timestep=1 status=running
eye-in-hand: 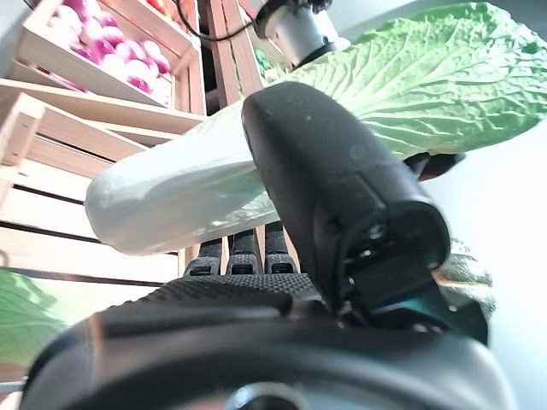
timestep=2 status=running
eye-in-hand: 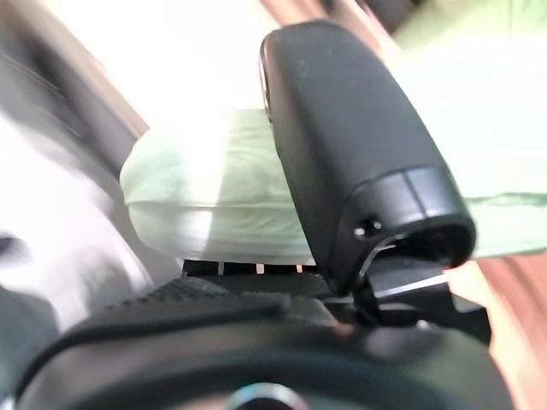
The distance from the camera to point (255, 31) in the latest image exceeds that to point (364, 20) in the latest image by 6.8 cm.
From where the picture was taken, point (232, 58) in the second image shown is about 46.5 cm away.
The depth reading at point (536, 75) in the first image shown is 17.0 cm.
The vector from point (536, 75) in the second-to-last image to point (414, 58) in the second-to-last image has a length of 9.1 cm.
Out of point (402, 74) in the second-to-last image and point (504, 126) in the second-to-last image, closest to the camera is point (402, 74) in the second-to-last image.
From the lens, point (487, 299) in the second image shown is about 45.3 cm away.
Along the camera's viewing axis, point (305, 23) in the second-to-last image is 22.0 cm out.
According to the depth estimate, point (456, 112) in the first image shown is 16.2 cm from the camera.
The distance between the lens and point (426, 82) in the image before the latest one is 15.4 cm.
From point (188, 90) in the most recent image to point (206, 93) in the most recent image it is 2.9 cm.
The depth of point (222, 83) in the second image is 44.8 cm.
